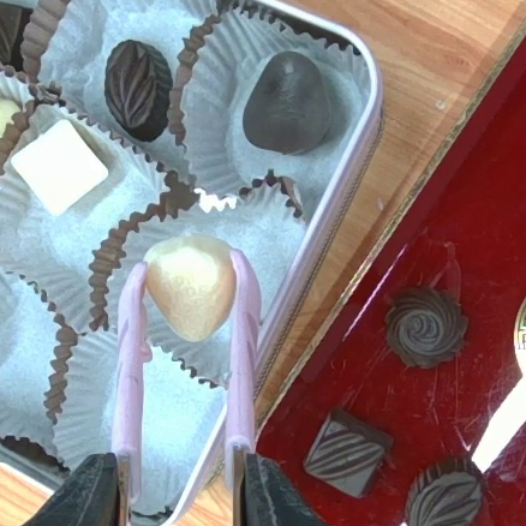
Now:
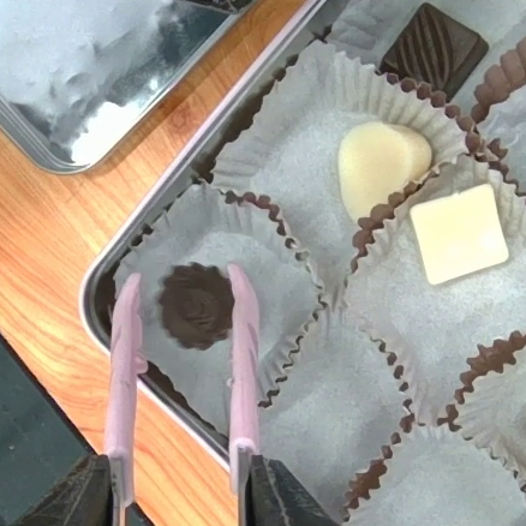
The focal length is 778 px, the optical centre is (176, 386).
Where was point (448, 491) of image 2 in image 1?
[147, 387]
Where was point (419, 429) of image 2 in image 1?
[85, 339]
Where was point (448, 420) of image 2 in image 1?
[100, 322]
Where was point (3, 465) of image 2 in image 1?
out of view
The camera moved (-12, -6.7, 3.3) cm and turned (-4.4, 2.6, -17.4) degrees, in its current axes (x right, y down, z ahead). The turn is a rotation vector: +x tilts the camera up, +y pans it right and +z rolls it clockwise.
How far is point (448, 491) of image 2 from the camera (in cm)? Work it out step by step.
In image 1: (147, 387)
Lens distortion: small
With the camera's turn undone = (147, 387) rotated by (4.4, -2.6, 17.4) degrees = (122, 314)
Parallax in x = 122 - 448 = -326 px
Pixels from centre = 122 - 176 = -54 px
Depth = (focal length * move right - pixels from centre * move ahead) / parallax = (778 * (-12) - (-54) * 3.3) / (-326) = (-9336 - (-178.2)) / (-326) = -9157.8 / (-326) = 28.1 cm
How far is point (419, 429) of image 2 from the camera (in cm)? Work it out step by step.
In image 1: (85, 339)
Lens distortion: small
With the camera's turn undone = (85, 339) rotated by (4.4, -2.6, 17.4) degrees = (76, 248)
Parallax in x = 76 - 419 = -343 px
Pixels from centre = 76 - 176 = -100 px
Depth = (focal length * move right - pixels from centre * move ahead) / parallax = (778 * (-12) - (-100) * 3.3) / (-343) = (-9336 - (-330)) / (-343) = -9006 / (-343) = 26.3 cm
